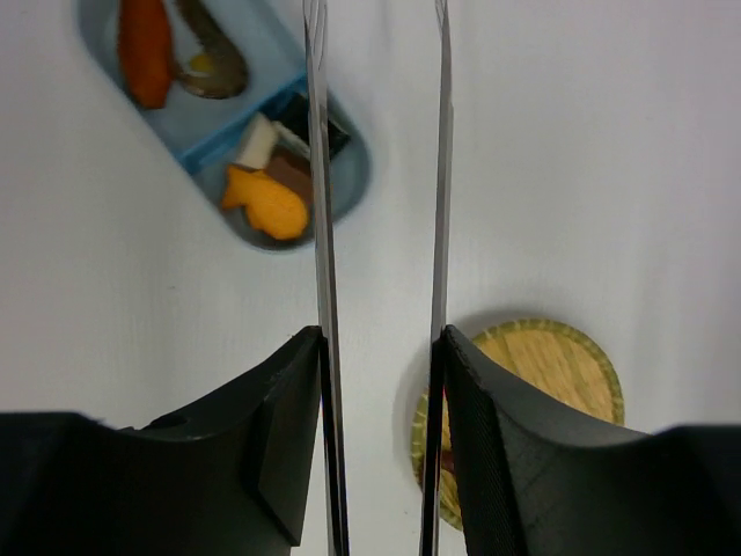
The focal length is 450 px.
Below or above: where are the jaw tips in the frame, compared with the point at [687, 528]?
above
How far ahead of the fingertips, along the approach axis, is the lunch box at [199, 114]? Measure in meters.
0.182 m
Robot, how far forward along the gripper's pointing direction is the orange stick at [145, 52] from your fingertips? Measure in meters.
0.194 m
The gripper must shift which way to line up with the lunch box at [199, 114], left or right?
left
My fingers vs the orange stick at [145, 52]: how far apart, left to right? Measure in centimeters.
left by 14.2 cm
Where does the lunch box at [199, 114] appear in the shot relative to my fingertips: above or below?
above
